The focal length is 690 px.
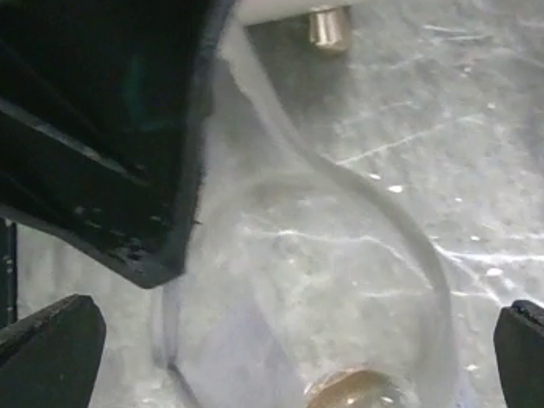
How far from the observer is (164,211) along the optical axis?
14.4cm

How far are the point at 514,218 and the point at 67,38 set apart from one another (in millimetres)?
278

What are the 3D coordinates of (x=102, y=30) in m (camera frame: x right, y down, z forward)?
(-0.027, -0.027, 0.112)

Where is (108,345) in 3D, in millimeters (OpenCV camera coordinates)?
(-83, 72, 356)

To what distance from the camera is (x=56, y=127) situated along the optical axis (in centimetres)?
12.4

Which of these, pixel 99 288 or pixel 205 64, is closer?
pixel 205 64

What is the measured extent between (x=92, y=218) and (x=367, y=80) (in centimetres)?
27.6

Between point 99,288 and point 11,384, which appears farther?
point 99,288

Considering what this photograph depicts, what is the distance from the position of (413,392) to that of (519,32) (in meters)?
0.213

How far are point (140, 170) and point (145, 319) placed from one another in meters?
0.237

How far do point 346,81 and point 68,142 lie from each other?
0.285m

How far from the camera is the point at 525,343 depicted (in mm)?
123

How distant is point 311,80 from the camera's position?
399 mm

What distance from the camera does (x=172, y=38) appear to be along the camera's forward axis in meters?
0.111

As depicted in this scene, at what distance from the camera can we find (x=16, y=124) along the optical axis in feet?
0.398

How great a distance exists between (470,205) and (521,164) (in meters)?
0.036

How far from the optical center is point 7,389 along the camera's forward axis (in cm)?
11.0

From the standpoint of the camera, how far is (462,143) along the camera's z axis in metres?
0.364

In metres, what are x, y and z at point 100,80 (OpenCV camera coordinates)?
(-0.029, -0.021, 0.120)

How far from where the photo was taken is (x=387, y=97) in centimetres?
38.5
